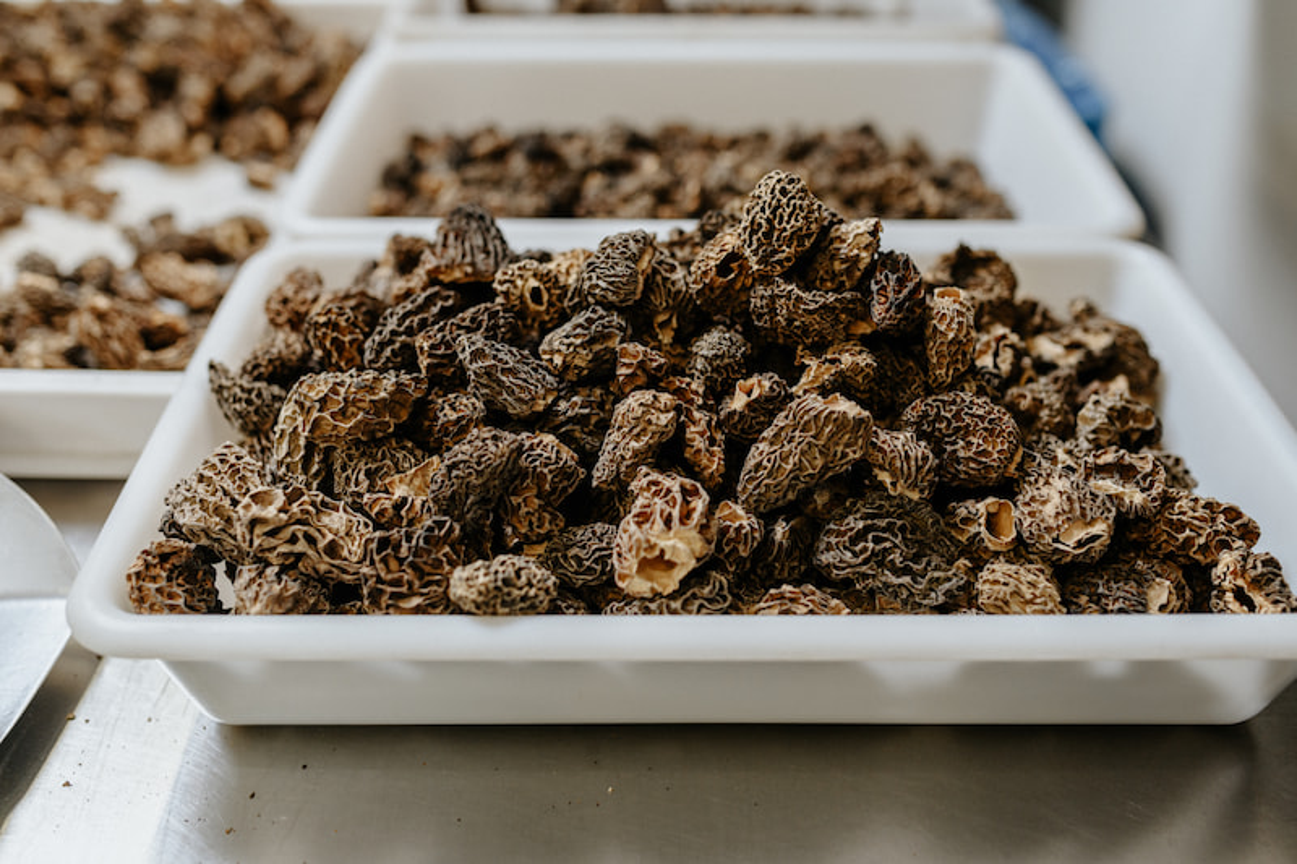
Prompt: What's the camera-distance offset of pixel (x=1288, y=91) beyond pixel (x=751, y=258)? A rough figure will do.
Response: 5 inches

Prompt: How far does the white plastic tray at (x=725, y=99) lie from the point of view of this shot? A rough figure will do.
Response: 25 inches

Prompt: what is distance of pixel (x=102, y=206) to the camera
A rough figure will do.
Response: 23 inches

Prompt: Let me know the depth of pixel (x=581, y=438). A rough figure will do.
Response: 16 inches

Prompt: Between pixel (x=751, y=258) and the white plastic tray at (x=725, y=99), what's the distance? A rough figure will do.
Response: 10 inches

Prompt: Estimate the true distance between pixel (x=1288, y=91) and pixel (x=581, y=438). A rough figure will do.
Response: 12 inches

